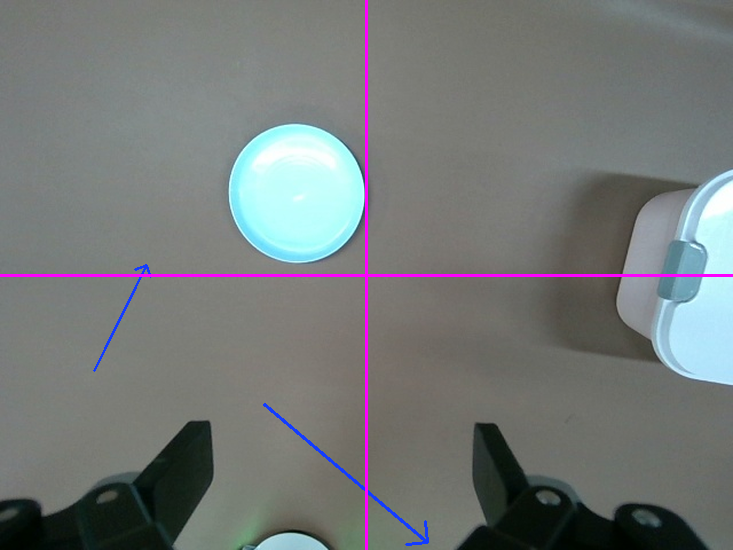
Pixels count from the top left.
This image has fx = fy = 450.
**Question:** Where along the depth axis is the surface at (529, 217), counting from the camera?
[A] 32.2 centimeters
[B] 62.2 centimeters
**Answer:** B

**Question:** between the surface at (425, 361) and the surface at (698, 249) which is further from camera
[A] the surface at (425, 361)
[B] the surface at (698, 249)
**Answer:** A

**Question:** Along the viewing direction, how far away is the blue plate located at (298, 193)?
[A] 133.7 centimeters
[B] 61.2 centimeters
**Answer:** B

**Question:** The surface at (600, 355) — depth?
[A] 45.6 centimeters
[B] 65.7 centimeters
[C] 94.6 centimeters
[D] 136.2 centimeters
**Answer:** B

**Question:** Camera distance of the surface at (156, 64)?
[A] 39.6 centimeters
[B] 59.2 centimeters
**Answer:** B

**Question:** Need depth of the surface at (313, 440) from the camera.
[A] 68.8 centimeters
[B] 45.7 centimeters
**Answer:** A

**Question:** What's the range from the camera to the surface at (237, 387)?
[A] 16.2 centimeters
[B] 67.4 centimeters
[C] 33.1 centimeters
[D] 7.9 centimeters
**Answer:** B

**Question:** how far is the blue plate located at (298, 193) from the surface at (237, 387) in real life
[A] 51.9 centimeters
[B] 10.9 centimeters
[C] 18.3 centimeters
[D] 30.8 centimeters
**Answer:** D

